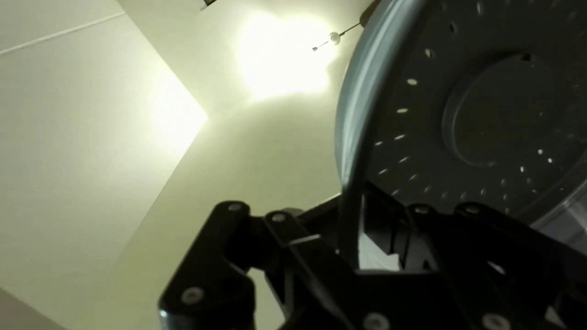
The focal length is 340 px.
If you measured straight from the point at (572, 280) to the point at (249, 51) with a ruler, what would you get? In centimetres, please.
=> Straight line: 397.1 centimetres.
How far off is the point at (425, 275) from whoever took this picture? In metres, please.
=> Somewhere near 0.092 metres.
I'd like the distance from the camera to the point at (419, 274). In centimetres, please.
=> Its depth is about 9.4 centimetres.
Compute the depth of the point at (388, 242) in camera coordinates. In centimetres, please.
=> It's roughly 13.2 centimetres from the lens.
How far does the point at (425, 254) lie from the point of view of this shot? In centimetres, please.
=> Maybe 9.8 centimetres.
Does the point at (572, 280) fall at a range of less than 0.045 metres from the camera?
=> no
